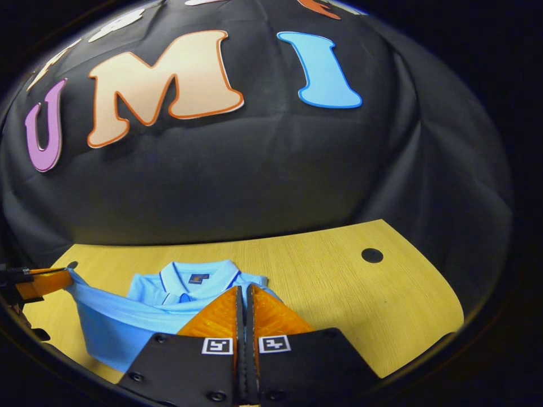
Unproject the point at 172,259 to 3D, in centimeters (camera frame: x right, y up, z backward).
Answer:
(-22.9, -15.2, -36.0)

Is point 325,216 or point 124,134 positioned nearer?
point 124,134

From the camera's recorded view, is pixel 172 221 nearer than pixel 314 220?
Yes

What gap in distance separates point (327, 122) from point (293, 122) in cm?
8.4

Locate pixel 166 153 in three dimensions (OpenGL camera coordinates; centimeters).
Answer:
(-20.0, 11.4, -29.8)

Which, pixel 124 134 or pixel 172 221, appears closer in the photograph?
pixel 124 134

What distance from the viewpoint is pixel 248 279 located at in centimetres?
31.1

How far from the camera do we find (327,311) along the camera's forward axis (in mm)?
235

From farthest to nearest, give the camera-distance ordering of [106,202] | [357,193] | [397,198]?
[397,198]
[357,193]
[106,202]

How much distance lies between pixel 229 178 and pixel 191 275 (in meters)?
0.240

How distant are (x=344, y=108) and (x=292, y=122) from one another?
148 mm

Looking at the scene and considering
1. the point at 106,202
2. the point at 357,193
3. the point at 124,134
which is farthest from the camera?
the point at 357,193

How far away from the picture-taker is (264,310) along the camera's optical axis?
0.096 meters

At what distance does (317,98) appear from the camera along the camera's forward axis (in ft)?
1.072

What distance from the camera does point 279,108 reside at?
321 mm

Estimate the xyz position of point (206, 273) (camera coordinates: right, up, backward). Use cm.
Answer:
(-12.7, -16.3, -32.4)

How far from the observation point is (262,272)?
13.16 inches

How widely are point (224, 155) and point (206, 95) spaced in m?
0.148

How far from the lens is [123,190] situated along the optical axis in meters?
0.303

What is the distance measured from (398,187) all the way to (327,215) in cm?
30.6

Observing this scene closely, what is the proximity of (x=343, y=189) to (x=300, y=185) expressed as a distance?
0.126m

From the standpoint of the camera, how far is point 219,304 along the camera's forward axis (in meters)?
0.099

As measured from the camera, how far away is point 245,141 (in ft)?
1.086
